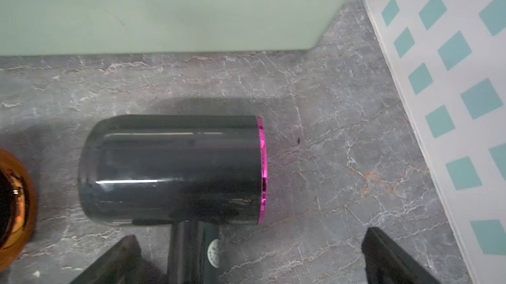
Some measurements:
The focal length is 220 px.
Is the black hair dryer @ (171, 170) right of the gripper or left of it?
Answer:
left
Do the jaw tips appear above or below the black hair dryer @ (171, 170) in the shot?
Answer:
below
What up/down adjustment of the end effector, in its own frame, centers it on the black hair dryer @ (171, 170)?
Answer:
0.003 metres up
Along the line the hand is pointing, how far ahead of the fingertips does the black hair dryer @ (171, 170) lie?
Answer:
0.049 metres
